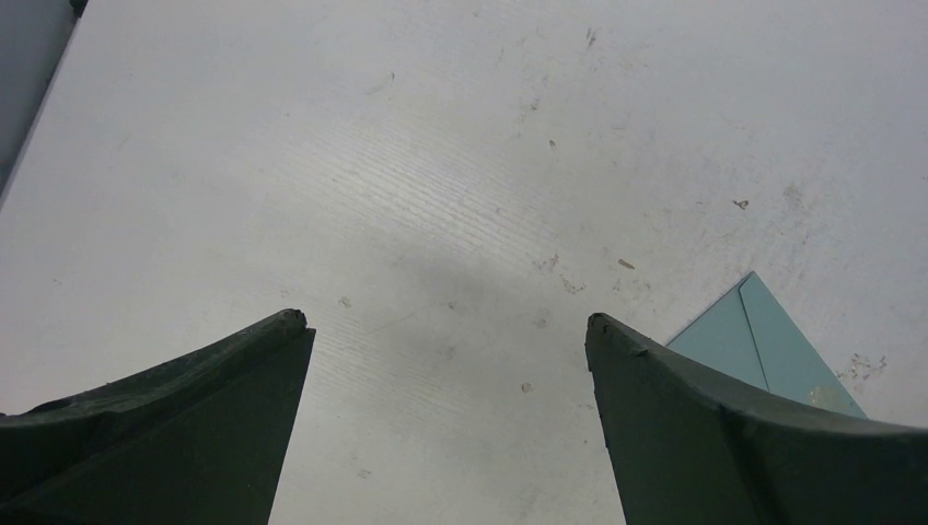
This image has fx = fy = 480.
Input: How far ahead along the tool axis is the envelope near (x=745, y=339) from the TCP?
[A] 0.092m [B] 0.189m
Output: A
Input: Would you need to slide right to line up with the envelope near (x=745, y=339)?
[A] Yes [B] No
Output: A
